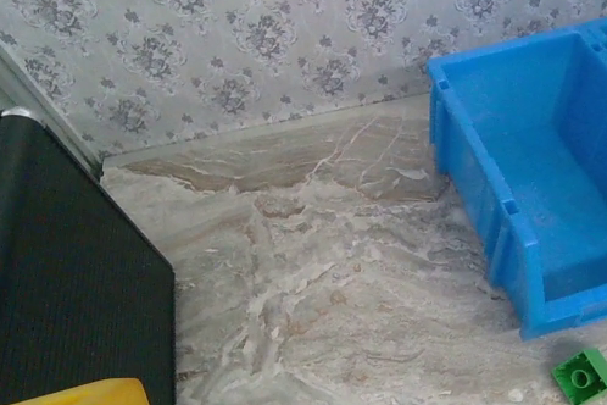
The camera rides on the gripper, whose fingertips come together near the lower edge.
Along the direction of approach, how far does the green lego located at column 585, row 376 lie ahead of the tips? Something like 20.8 centimetres.
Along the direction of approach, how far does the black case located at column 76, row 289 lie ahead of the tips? Something like 16.0 centimetres.
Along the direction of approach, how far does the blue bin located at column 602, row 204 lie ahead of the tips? Something like 34.9 centimetres.
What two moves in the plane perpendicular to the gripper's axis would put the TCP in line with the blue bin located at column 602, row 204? To line the gripper up with the blue bin located at column 602, row 204 in its own frame, it should move 20.9 centimetres to the right and 10.6 centimetres down.
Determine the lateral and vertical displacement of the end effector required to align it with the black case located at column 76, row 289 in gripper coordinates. Go 17.7 centimetres to the left and 8.1 centimetres down.
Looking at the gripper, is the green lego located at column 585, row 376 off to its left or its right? Hmm, right.
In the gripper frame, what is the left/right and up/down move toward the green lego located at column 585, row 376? The alignment correction needed for the green lego located at column 585, row 376 in the end effector's frame is 15.5 centimetres to the right and 18.7 centimetres down.
